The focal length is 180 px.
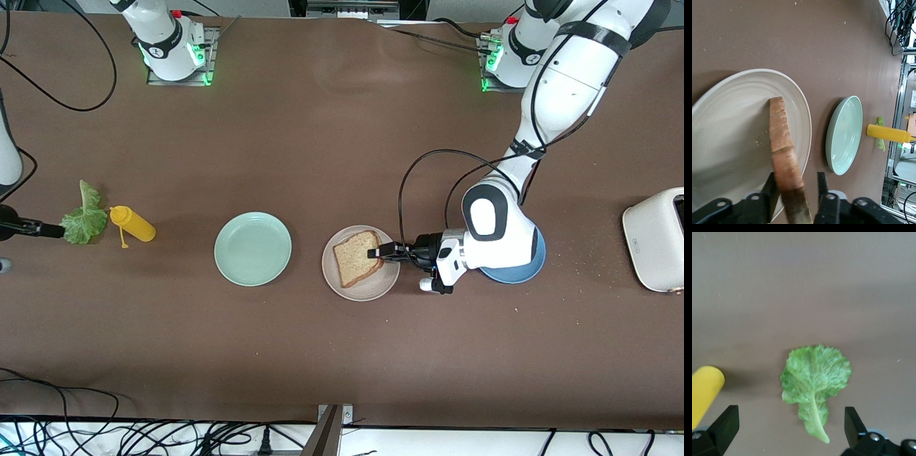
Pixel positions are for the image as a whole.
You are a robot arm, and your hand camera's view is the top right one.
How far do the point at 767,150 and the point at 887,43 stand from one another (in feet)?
2.56

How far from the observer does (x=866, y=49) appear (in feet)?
1.84

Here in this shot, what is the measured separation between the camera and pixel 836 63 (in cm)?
40.2

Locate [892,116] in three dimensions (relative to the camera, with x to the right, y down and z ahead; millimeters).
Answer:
(627, 35, 1257)

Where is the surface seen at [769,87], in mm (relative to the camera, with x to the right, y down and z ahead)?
(-43, -31, 227)

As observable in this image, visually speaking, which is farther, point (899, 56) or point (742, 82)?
point (899, 56)

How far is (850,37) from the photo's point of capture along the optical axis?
440 millimetres

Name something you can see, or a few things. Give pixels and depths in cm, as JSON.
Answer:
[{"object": "bread", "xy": [787, 163], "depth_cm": 14.9}, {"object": "plate", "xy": [719, 140], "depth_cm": 18.7}]

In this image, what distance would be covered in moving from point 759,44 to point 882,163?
1.19 meters

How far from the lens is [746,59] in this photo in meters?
0.21

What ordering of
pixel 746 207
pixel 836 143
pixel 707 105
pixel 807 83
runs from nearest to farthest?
1. pixel 746 207
2. pixel 707 105
3. pixel 807 83
4. pixel 836 143

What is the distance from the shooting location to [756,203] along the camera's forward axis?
0.11 m

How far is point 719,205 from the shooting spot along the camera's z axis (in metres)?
0.11

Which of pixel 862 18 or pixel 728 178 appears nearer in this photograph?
pixel 728 178

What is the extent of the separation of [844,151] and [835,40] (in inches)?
11.41

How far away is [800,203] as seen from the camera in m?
0.14

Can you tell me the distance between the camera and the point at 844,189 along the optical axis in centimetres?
57.7

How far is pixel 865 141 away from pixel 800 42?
546 mm
